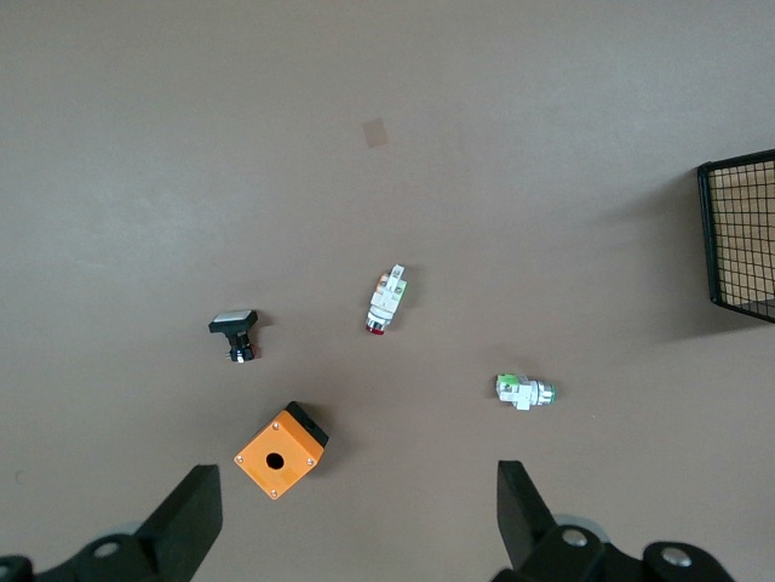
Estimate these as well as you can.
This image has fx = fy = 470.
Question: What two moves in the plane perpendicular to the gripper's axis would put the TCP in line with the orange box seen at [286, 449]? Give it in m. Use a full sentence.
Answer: The alignment correction needed for the orange box seen at [286, 449] in the end effector's frame is 0.114 meters left and 0.151 meters down.

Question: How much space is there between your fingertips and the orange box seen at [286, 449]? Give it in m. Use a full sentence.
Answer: The Euclidean distance from the gripper fingertips to the orange box is 0.419 meters.

